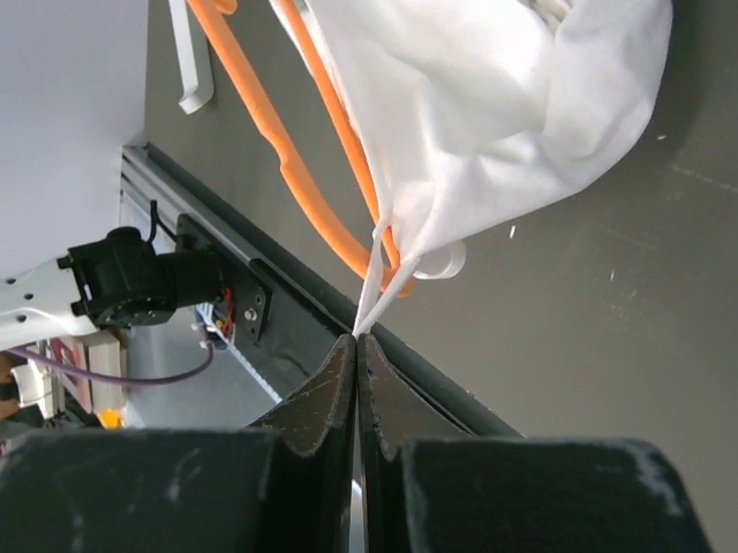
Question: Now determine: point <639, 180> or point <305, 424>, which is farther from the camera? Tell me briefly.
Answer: It would be point <639, 180>.

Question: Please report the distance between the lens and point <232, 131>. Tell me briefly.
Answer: I'd estimate 0.468 metres.

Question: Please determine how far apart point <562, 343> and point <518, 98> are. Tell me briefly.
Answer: That's roughly 0.142 metres.

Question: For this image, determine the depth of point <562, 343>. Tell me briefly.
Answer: I'd say 0.267 metres.

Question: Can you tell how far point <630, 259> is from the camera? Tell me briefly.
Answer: Depth: 0.234 metres.

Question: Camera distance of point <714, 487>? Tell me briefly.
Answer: Point <714, 487> sits about 0.225 metres away.

